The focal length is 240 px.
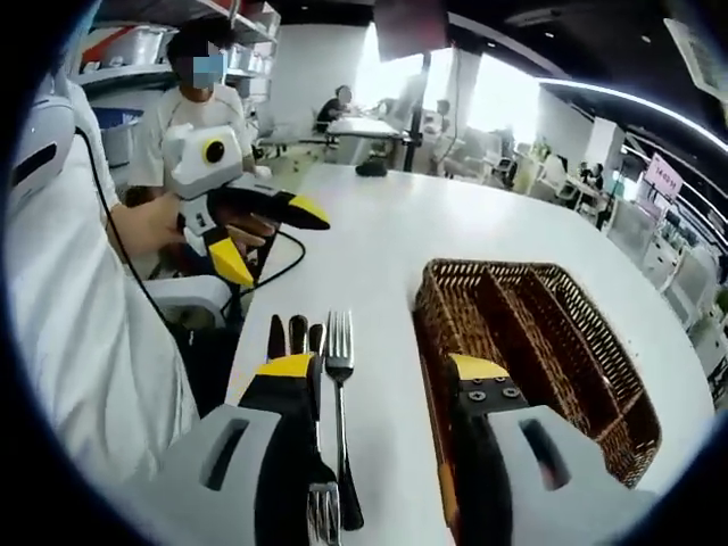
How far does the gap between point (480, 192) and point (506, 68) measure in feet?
14.05

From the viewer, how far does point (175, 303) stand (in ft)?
1.02

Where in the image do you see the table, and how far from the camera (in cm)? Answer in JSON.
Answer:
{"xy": [375, 228], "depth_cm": 41.2}

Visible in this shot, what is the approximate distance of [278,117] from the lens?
323.4 cm

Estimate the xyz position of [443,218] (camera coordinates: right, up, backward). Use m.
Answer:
(0.137, 0.078, -0.487)

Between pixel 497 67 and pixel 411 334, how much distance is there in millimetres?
4782

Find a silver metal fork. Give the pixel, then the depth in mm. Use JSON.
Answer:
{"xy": [339, 387], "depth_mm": 182}

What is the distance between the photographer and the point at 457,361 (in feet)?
0.33

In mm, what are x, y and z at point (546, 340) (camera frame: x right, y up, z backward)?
(215, -108, -237)

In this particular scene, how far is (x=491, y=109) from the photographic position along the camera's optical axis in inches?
129.56

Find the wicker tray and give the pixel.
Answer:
(535,341)

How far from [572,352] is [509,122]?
180.11 inches

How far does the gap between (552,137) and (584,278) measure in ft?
15.85

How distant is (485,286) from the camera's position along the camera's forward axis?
276mm

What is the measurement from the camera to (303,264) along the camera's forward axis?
1.005 ft

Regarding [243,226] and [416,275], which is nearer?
[243,226]

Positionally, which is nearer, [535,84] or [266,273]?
[266,273]

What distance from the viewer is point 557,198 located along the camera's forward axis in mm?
2787

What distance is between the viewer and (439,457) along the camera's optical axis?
5.32 inches

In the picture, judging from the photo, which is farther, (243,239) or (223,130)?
(243,239)
